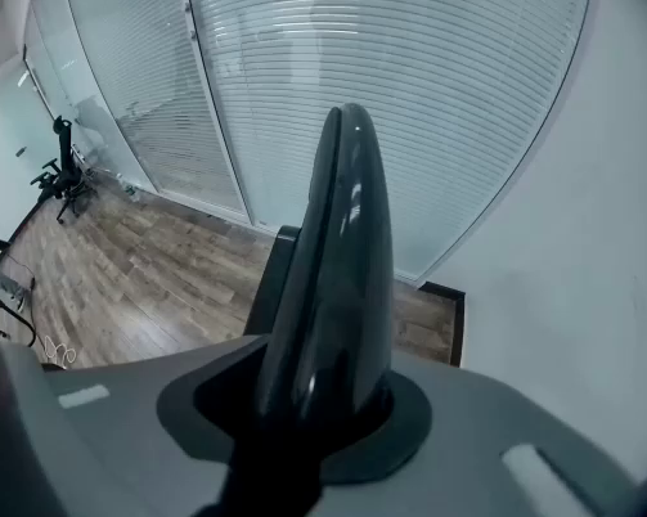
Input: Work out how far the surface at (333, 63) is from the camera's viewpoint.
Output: about 40.5 cm
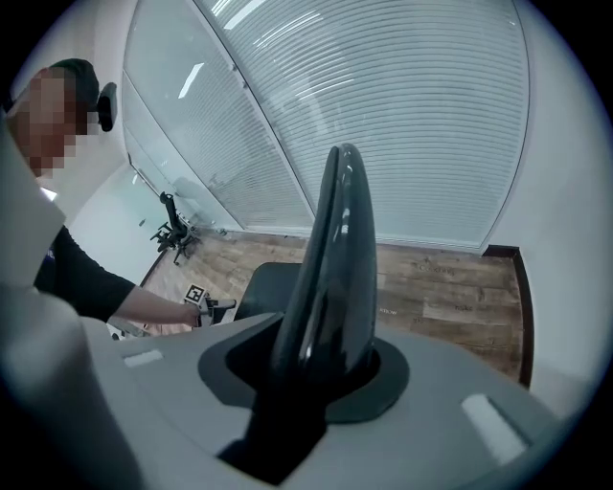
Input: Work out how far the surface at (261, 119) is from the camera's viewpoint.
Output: about 57.3 cm
